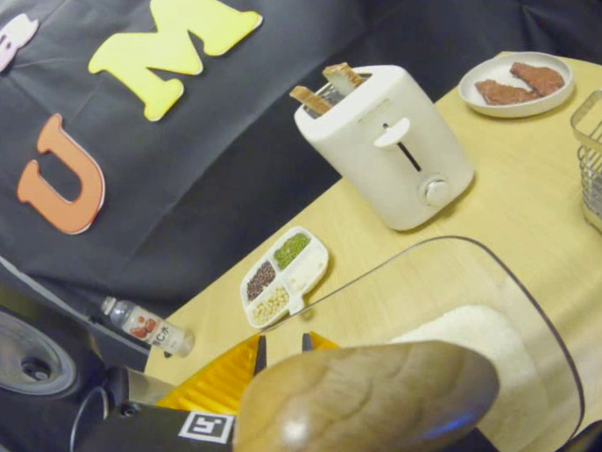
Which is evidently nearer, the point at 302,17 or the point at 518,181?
the point at 518,181

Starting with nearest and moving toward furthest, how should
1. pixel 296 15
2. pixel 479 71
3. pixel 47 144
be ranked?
1. pixel 479 71
2. pixel 296 15
3. pixel 47 144

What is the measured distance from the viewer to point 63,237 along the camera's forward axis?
0.574 meters

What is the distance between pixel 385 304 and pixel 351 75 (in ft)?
0.895

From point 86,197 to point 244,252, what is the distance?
0.444 metres

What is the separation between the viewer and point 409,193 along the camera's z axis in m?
0.260

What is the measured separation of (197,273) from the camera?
2.218ft

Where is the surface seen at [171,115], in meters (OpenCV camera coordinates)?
(-0.272, -0.269, 0.513)

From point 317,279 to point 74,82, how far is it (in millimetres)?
747

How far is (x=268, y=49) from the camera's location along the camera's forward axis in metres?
0.462

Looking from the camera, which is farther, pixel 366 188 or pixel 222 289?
pixel 222 289

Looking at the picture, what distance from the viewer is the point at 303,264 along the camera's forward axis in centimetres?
38.5

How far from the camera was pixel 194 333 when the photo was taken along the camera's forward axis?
49.1 centimetres

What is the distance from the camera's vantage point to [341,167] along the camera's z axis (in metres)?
0.259

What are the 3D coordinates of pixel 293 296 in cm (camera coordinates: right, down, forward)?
(-0.9, 10.2, 35.3)

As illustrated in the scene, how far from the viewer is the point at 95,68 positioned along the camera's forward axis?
42.4 cm

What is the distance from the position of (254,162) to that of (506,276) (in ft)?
1.675

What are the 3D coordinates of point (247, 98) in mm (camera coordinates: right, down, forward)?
(-104, -293, 511)

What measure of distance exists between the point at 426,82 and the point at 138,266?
0.864 metres

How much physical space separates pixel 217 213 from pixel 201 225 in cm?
5.1

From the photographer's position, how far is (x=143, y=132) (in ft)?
1.706

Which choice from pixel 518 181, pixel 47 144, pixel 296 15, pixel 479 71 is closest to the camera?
pixel 518 181

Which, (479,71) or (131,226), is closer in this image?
(479,71)
